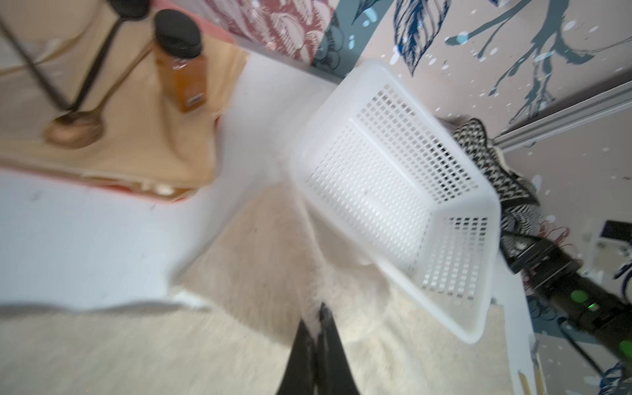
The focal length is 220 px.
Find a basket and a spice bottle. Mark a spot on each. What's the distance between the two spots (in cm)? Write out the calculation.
Basket: pixel (392, 177), depth ~ 44.8 cm
Spice bottle: pixel (181, 68), depth ~ 23.2 cm
Offset in the image plane ~ 31.1 cm
Depth offset = 44.8 - 23.2 = 21.6 cm
Distance = sqrt(offset in the image plane**2 + depth offset**2) = sqrt(31.1**2 + 21.6**2) = 37.9 cm
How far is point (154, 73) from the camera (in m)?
0.292
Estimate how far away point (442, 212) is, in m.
0.474
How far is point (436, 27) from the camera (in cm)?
41.3
